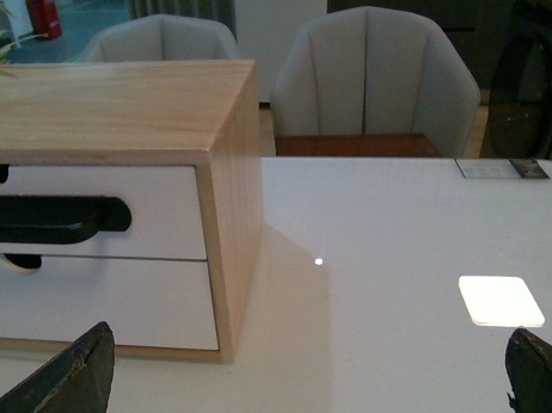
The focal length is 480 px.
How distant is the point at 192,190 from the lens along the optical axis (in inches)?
13.37

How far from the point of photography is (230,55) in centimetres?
118.8

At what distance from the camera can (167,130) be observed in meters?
0.359

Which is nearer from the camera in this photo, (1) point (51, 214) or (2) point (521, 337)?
(2) point (521, 337)

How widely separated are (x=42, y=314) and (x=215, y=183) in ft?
0.699

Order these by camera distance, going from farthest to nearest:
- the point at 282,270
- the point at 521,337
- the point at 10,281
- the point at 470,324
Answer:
the point at 282,270 > the point at 470,324 > the point at 10,281 > the point at 521,337

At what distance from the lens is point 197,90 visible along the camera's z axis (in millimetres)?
456

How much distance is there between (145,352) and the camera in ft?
1.421

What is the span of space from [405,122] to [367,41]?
22.6cm

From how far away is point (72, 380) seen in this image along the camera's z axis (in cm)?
7.8

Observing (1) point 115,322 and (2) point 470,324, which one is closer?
(1) point 115,322

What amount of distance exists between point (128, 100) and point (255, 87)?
0.159 m

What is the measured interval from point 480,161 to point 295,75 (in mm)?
521

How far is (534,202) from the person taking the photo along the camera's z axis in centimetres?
72.7

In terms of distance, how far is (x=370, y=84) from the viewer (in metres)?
1.231

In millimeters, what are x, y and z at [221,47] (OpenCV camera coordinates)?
(-134, -391, 1192)

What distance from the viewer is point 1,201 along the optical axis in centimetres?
35.4

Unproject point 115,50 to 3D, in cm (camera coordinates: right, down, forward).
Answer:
(-40.0, -38.7, 119.8)

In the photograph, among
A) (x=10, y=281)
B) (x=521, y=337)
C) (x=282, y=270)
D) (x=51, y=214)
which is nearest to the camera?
(x=521, y=337)

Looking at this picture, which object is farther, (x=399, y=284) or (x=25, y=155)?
(x=399, y=284)

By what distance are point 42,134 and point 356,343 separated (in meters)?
0.340

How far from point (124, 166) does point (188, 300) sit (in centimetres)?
12.5

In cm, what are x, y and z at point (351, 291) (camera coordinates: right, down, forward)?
(8.7, 9.8, 54.2)
